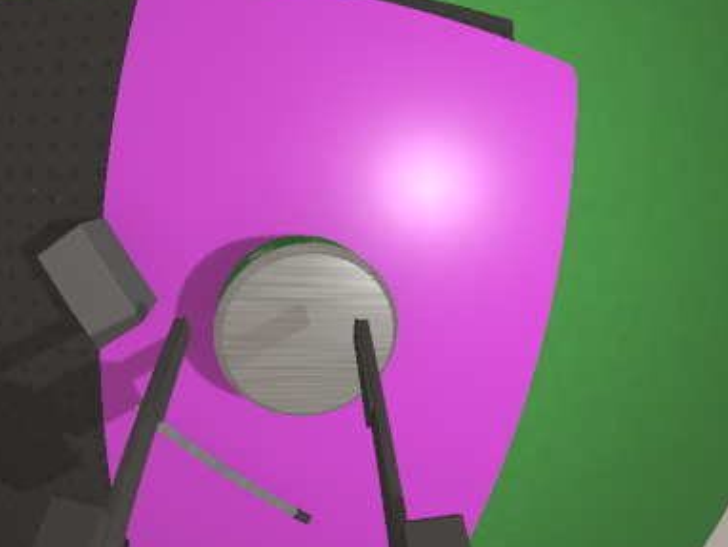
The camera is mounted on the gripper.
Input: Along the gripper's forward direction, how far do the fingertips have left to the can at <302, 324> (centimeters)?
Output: 2.1 cm.
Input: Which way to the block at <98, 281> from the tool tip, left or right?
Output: Left.
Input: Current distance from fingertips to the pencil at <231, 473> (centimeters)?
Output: 12.6 cm.
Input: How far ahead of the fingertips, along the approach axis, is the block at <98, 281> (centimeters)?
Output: 1.5 cm.
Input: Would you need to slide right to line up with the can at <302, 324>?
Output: Yes.
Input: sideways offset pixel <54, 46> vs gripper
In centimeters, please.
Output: 12.0 cm to the left.
